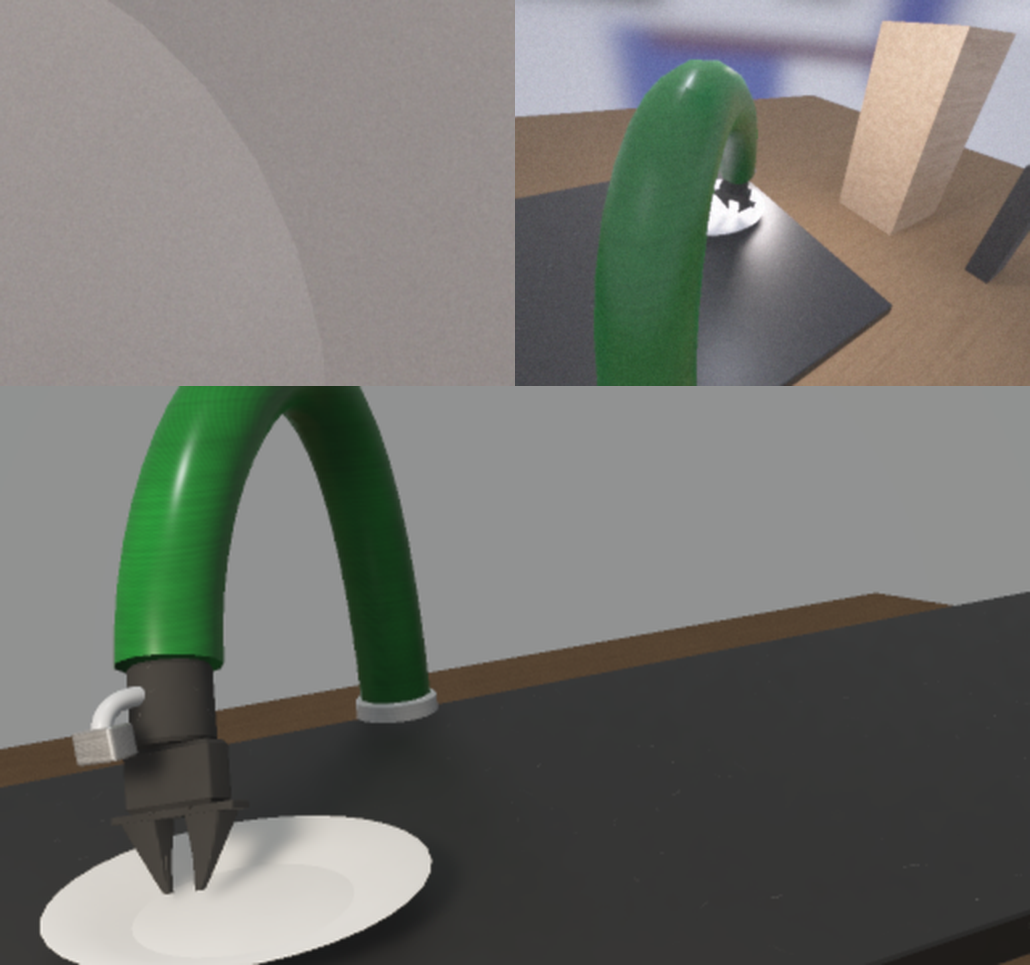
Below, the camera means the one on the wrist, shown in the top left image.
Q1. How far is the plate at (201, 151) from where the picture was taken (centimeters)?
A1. 10.8

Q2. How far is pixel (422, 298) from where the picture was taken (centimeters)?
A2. 9.9

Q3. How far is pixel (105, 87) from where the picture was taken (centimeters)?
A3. 11.1

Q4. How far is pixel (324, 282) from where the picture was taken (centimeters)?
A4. 10.4

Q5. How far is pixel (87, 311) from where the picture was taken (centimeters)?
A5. 10.8

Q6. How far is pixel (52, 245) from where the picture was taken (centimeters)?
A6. 11.0

